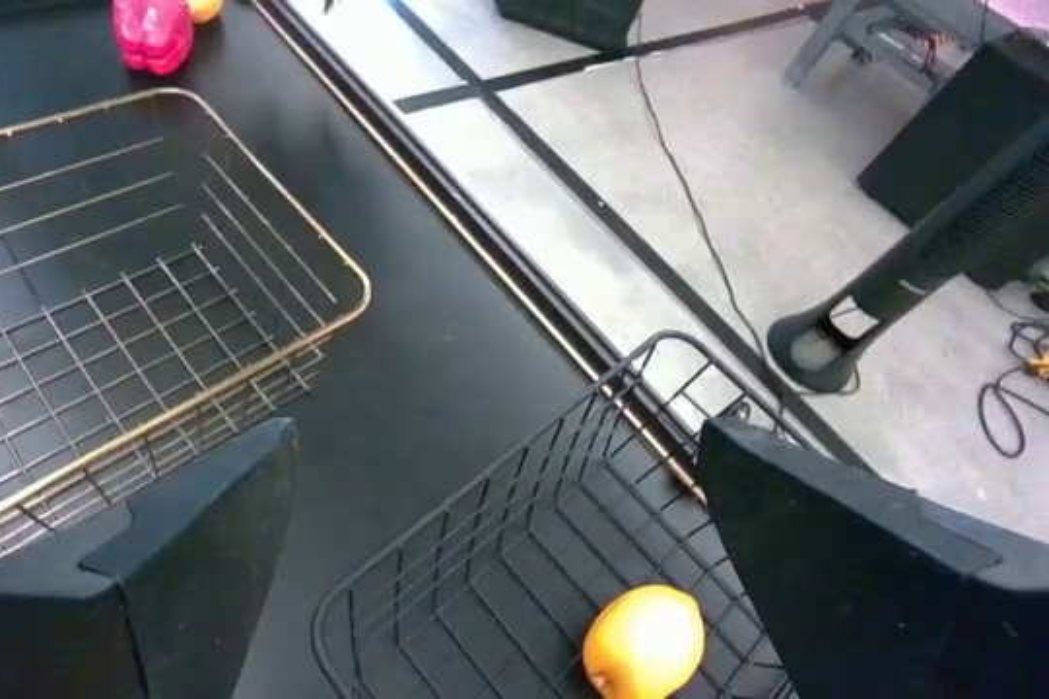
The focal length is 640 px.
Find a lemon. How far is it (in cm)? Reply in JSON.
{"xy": [645, 632], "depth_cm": 35.5}
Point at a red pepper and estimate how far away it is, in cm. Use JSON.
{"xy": [144, 41], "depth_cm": 56.3}
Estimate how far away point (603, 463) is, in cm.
47.1
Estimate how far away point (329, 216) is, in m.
0.551
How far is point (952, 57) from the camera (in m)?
2.303
